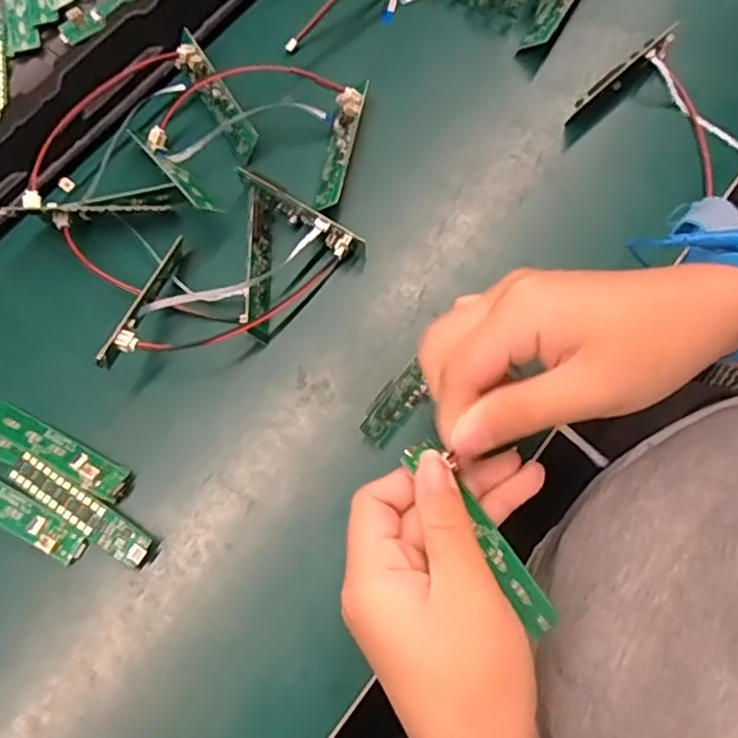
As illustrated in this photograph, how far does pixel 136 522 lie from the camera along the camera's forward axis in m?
0.32

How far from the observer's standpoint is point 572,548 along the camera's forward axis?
0.34 m

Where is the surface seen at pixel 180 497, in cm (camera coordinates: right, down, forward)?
(-9.5, 6.5, 32.2)

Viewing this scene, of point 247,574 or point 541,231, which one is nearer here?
point 247,574

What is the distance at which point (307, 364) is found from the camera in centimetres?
34.1

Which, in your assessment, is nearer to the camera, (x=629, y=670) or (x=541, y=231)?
(x=629, y=670)

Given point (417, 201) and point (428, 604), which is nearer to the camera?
point (428, 604)

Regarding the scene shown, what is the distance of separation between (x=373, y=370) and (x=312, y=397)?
0.04 metres

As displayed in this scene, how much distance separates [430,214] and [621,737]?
26.5cm

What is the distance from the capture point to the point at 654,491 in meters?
0.32

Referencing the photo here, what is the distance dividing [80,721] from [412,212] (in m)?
0.30

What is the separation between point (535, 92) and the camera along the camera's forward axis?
386 mm

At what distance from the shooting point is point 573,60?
0.39 m

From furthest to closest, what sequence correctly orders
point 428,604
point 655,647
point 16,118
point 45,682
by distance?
1. point 16,118
2. point 45,682
3. point 655,647
4. point 428,604

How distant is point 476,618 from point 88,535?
197 mm

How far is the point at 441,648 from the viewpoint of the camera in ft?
0.69

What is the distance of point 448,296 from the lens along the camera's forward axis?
34.5 centimetres

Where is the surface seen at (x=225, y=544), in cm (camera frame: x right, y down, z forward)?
(-7.0, 8.6, 31.3)

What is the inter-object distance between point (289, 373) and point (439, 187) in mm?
137

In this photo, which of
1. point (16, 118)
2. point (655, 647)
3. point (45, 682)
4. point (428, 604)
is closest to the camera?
point (428, 604)

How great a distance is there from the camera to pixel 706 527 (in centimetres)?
27.7

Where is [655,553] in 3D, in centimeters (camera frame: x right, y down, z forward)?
(13.4, 8.6, 29.8)

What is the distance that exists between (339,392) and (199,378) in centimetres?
7.6
